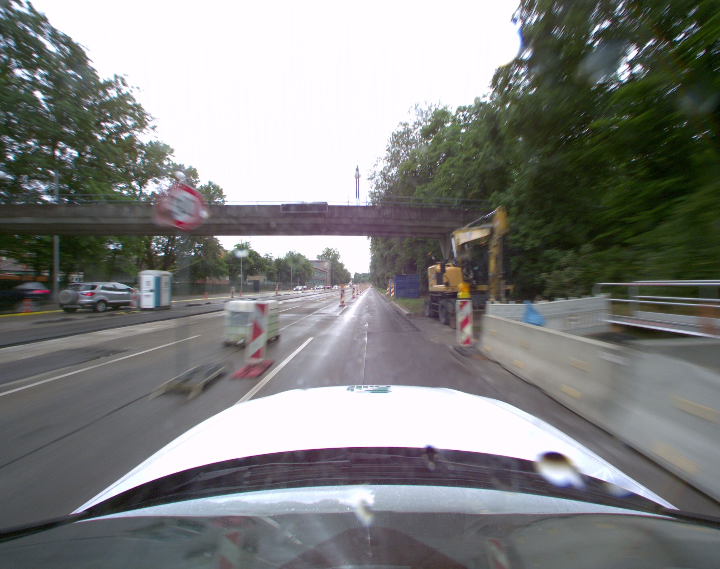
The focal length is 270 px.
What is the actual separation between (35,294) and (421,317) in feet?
65.7

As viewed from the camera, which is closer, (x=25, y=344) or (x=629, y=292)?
(x=25, y=344)

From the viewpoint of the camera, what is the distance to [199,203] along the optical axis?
12.7 feet

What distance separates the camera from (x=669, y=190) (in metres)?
8.65

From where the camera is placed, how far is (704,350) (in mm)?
2970

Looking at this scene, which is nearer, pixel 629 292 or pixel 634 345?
pixel 634 345

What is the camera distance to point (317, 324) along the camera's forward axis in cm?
1076

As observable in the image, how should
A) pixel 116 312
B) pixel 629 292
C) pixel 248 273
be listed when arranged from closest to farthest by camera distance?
pixel 629 292 → pixel 116 312 → pixel 248 273

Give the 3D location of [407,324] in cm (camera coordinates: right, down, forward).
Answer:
(169, 162, 1064)

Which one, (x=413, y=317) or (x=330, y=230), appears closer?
(x=413, y=317)

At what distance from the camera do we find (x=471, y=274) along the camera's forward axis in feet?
36.8

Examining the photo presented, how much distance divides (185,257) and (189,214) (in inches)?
1679

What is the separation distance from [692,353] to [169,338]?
1056 centimetres

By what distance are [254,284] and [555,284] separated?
183ft

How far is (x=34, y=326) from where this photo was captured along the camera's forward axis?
32.4ft

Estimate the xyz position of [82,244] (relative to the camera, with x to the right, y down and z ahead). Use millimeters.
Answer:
(-22767, -3022, 21686)

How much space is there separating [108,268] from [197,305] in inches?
627

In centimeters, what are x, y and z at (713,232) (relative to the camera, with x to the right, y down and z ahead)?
(847, -121, 655)

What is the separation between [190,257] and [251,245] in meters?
20.3

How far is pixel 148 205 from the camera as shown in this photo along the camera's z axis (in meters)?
3.72

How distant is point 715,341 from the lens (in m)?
2.97

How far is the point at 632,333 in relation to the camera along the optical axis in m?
6.75

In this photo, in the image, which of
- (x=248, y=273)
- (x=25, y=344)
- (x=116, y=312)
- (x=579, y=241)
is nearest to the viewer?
(x=25, y=344)
